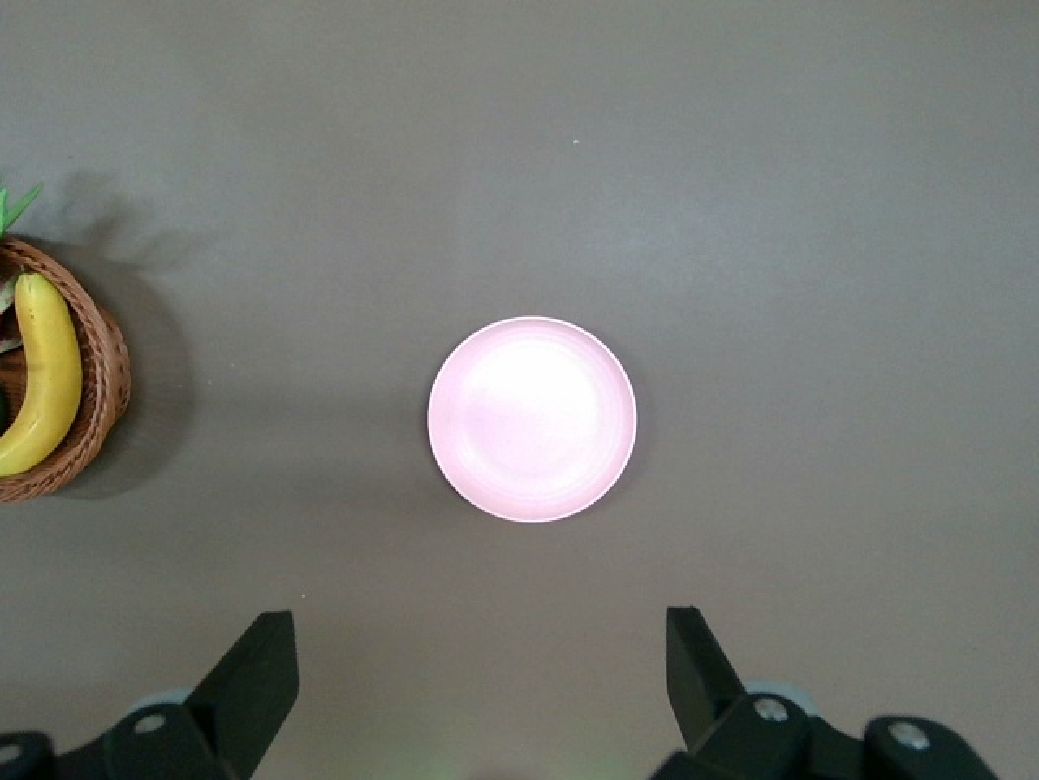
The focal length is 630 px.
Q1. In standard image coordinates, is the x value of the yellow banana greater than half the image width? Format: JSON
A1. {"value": "no"}

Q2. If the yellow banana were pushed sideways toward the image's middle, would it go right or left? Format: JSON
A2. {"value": "right"}

